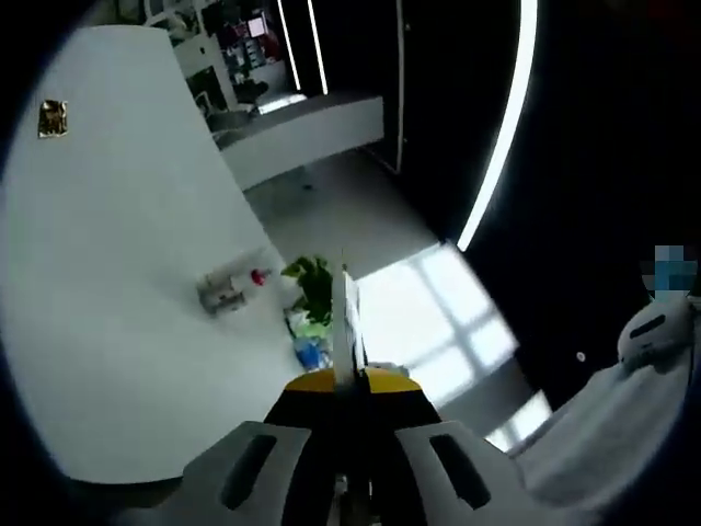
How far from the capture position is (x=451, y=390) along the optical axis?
81.05 inches

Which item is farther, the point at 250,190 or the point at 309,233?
the point at 250,190

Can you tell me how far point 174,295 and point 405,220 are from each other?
307.1 centimetres

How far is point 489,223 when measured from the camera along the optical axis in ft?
7.97

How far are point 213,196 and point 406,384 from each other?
0.83 meters

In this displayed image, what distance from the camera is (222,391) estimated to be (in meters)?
0.32

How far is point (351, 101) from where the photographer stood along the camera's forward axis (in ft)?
8.11

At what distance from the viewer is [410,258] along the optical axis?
9.358 ft

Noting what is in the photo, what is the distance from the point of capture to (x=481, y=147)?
209.7cm

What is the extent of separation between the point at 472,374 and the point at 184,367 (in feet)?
8.73

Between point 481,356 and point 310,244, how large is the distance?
8.231ft

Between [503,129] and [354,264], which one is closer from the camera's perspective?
[503,129]

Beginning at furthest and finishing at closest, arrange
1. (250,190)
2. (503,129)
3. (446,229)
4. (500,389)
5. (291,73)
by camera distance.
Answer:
(291,73)
(250,190)
(446,229)
(500,389)
(503,129)

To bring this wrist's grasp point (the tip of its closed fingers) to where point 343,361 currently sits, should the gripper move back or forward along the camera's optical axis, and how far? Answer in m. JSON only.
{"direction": "back", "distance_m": 0.031}

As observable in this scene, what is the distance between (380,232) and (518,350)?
2378 mm

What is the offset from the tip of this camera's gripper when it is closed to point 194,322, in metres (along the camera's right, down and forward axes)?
(-0.288, 0.057, 0.214)

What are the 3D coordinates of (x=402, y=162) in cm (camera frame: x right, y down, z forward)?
(77.0, -162.3, 346.4)

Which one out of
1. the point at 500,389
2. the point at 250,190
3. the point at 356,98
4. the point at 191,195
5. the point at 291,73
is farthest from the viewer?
the point at 291,73

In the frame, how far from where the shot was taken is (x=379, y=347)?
2342mm

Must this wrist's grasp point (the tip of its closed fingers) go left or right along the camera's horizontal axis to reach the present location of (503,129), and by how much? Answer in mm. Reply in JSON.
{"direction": "right", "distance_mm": 1082}

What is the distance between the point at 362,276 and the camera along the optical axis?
2.75 meters

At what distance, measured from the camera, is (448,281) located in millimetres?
2686

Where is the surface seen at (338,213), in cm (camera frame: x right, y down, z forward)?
(-22.2, -69.9, 320.0)

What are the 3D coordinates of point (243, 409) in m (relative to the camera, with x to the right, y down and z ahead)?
(-0.214, 0.281, 0.345)

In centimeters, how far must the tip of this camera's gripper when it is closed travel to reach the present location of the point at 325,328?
120.4

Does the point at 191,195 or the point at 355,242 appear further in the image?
the point at 355,242

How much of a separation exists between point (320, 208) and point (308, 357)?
103.89 inches
